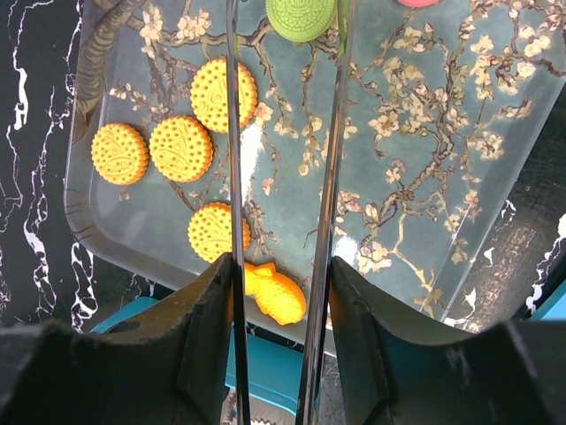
Tool tip moves 8 cm along its heading. Still short of the green cookie afterwards? Reply YES or NO.
YES.

What direction, left or right, puts the gripper in line with the green cookie?
Right.

